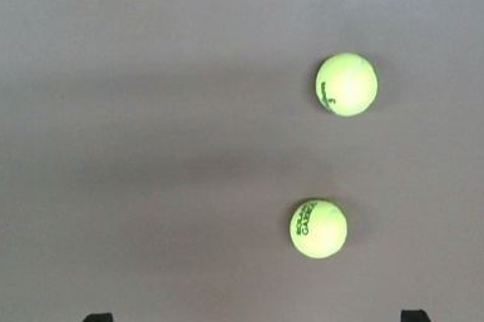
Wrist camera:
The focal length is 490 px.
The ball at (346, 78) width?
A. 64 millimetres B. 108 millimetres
A
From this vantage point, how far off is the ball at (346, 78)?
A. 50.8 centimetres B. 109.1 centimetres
A
